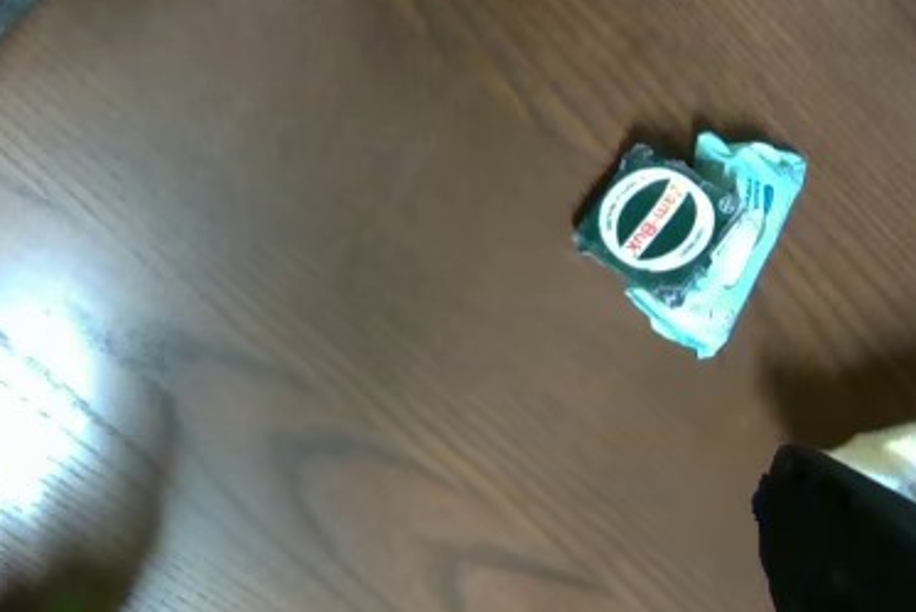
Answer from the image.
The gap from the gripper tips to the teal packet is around 356 millimeters.
